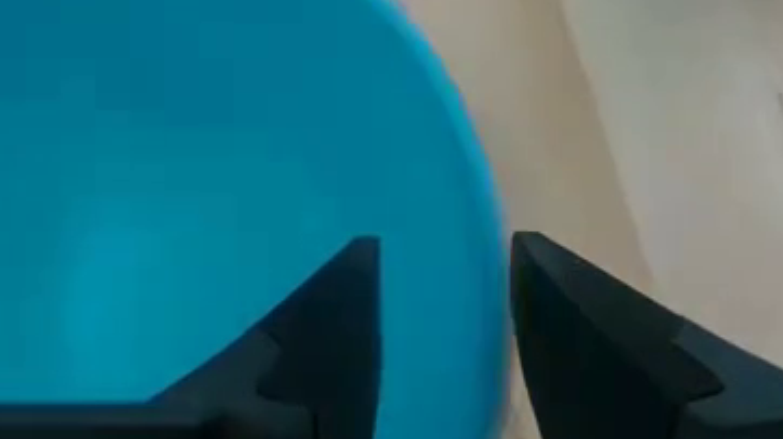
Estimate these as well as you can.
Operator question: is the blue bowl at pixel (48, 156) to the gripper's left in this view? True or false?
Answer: True.
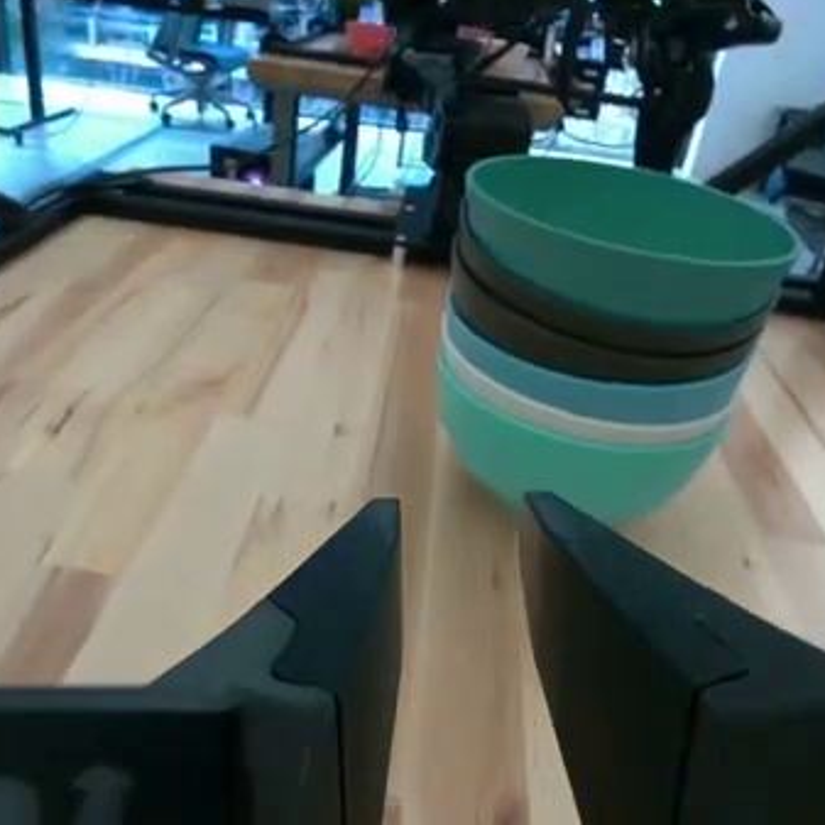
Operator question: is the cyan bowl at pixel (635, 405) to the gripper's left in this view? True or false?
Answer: False.
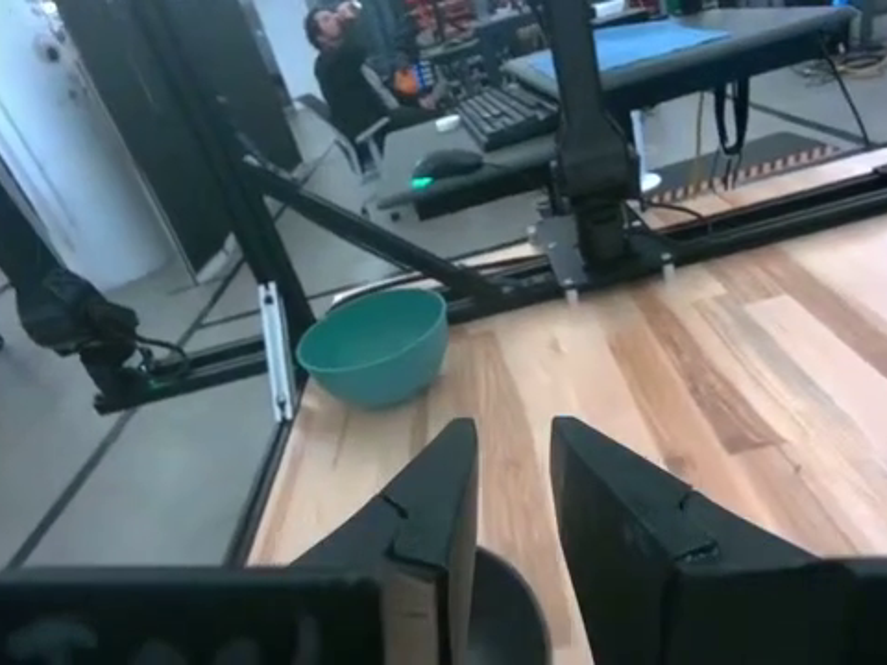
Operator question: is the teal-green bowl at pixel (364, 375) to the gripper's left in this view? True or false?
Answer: True.
